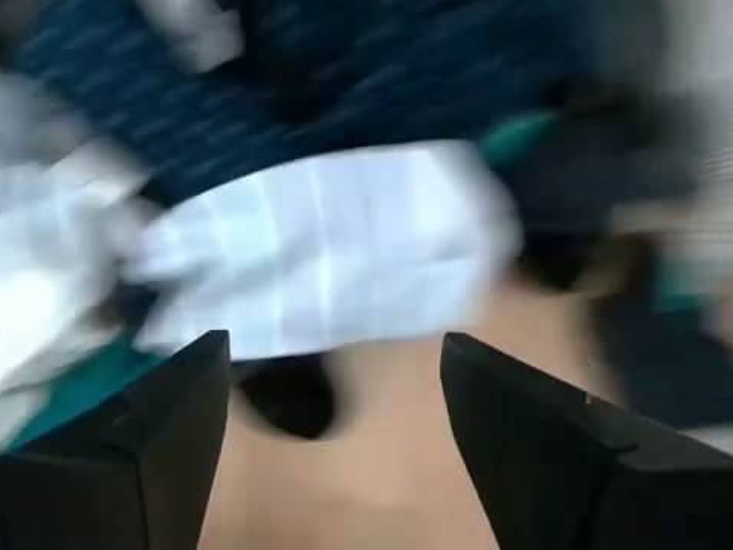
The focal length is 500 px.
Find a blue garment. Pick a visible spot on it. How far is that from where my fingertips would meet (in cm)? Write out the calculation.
Where the fingertips would meet: pixel (345, 361), depth: about 10.9 cm
Blue garment: pixel (361, 74), depth: about 20.9 cm
Forward = object depth - fingertip depth = 20.9 - 10.9 = 10.0 cm
Right of the fingertips: about 1.6 cm
Down from the fingertips: about -10.4 cm
Total distance = sqrt(forward^2 + right^2 + down^2) = sqrt(10.0^2 + 1.6^2 + (-10.4)^2) = 14.5 cm
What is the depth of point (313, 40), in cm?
20.0
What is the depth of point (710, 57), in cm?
25.9
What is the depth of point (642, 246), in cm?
27.1
